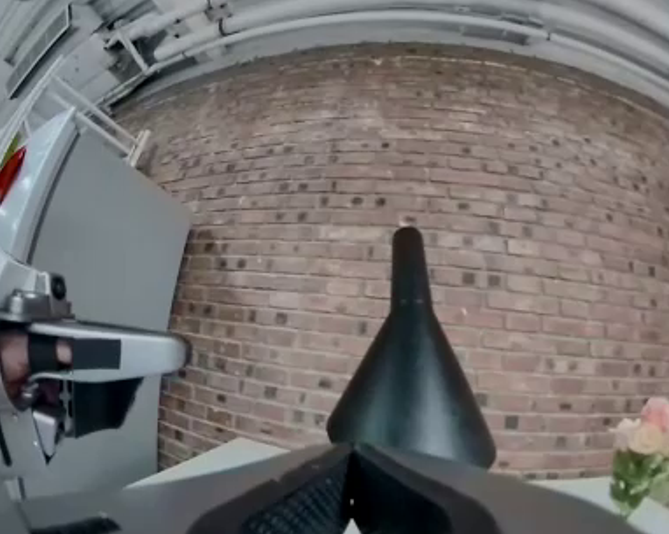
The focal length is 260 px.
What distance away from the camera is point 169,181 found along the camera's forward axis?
3.823ft

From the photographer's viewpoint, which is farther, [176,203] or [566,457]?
[176,203]

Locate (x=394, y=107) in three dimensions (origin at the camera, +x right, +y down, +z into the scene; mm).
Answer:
(232, -649, 998)

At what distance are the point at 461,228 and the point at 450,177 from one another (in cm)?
19.4

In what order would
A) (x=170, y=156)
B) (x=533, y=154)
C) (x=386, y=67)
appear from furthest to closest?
1. (x=170, y=156)
2. (x=386, y=67)
3. (x=533, y=154)

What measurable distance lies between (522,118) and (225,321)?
4.517 feet

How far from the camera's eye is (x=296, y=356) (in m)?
0.778

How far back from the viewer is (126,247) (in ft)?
2.234

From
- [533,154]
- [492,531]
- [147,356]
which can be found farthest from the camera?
[533,154]

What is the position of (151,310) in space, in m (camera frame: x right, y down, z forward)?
(-0.600, 0.125, 0.773)

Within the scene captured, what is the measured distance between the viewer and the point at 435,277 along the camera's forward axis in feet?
2.494

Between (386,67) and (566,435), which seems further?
(386,67)

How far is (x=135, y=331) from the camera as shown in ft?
0.502

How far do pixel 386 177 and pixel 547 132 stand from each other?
2.297ft

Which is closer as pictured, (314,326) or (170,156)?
(314,326)

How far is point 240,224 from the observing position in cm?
97.3

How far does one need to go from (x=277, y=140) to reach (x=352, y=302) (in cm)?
74.5

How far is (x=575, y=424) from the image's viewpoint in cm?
52.2

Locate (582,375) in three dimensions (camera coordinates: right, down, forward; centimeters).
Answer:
(75.0, 30.3, 56.4)

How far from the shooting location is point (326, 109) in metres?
1.066

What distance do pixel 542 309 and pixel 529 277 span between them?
0.341ft

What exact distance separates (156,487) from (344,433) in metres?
0.164

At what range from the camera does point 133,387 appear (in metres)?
0.158
